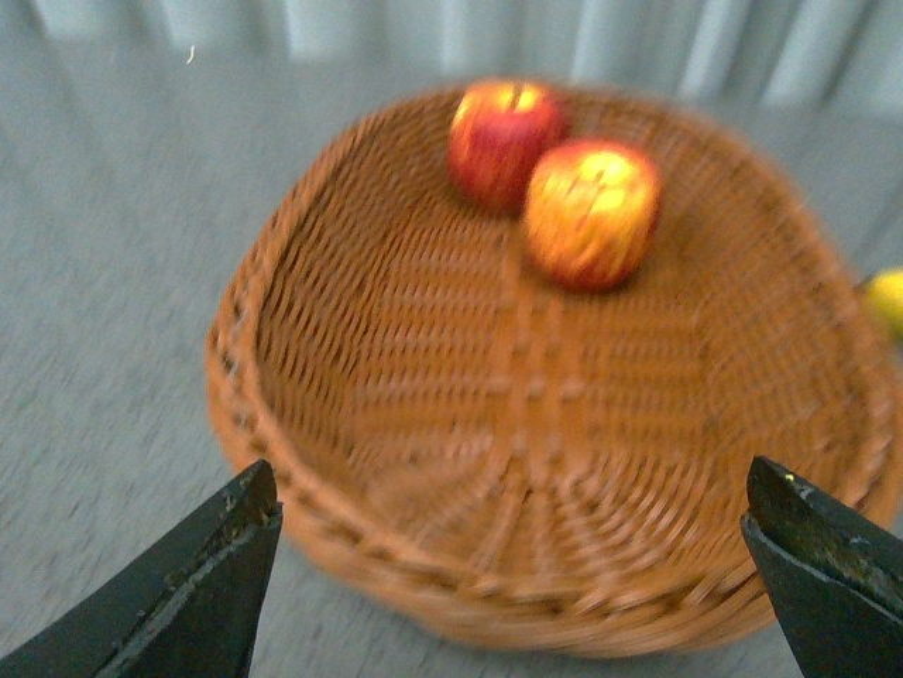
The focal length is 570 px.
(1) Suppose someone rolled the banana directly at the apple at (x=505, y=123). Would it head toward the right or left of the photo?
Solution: left
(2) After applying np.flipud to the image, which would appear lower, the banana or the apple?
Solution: the apple
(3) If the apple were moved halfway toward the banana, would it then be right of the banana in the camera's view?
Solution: no
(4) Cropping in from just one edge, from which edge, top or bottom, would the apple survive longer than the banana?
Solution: bottom
